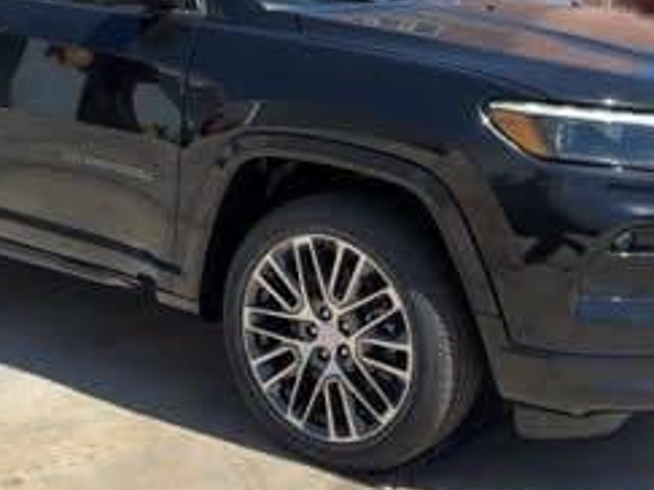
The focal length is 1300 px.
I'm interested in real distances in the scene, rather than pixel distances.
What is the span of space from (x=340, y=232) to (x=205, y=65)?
66cm

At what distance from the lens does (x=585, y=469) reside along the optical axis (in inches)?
153

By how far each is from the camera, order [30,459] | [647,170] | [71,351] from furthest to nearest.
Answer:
[71,351] > [30,459] > [647,170]

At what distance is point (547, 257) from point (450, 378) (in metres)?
0.46

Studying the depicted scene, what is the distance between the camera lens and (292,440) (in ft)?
12.6

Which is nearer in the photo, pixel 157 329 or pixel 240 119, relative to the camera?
pixel 240 119

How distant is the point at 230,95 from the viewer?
12.2 feet

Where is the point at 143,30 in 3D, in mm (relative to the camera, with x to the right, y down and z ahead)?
(-560, -654, 3922)

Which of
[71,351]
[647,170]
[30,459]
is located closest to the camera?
[647,170]

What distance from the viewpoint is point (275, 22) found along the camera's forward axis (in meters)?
3.69

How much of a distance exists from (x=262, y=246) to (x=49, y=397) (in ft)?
3.40

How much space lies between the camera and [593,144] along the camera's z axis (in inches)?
128

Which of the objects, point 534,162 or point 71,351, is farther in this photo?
point 71,351

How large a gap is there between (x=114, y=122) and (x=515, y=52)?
1.30 meters

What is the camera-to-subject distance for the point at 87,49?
4.06 meters

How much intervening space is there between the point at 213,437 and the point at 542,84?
1522 millimetres

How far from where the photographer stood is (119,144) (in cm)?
401

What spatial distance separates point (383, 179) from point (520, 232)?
0.42 metres

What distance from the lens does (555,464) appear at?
391 cm

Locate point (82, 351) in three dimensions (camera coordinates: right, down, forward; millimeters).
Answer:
(-893, 386, 4726)

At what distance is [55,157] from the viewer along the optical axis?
4.22m

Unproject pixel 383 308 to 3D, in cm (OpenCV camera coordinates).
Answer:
(15, 17, 358)

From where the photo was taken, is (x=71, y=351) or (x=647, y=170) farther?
(x=71, y=351)
